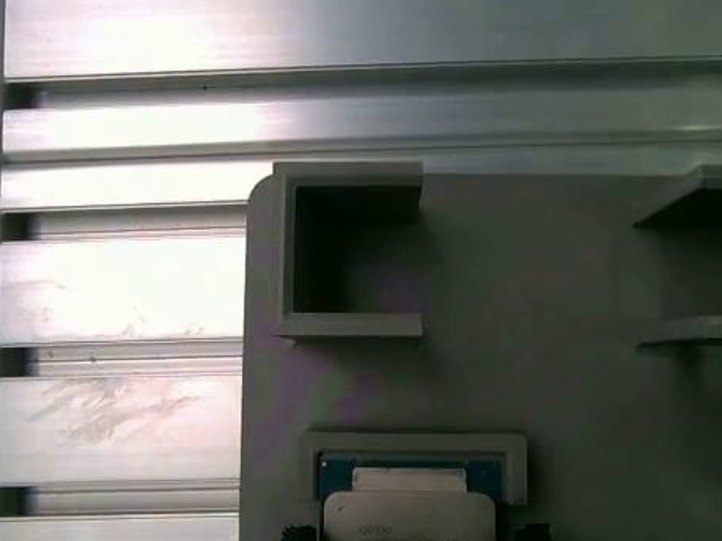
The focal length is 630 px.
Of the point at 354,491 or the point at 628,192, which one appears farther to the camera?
the point at 628,192

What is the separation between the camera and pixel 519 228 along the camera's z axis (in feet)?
0.570

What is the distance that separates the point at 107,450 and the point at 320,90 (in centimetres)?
12.2

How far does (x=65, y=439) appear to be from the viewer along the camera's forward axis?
178mm

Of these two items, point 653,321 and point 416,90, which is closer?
point 653,321

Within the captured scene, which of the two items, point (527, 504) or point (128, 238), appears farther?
point (128, 238)

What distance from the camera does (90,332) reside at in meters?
0.182

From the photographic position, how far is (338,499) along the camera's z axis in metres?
0.150

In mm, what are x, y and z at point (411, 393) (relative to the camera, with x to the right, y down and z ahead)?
(14, 34, 169)

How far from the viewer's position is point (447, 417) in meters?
0.168

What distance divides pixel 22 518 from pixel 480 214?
0.513 feet

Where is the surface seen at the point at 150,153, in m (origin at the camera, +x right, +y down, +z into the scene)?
(-0.063, -0.035, 0.191)

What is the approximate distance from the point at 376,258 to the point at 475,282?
28mm

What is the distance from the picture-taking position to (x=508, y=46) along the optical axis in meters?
0.187

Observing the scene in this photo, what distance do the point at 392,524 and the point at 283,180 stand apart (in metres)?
0.086

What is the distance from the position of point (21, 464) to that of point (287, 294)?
0.105m

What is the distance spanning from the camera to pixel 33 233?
0.621ft

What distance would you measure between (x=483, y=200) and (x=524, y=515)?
0.086m

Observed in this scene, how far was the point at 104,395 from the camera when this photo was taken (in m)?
0.179

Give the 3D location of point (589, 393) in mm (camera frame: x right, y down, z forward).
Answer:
(62, 34, 167)

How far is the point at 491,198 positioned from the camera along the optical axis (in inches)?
6.91
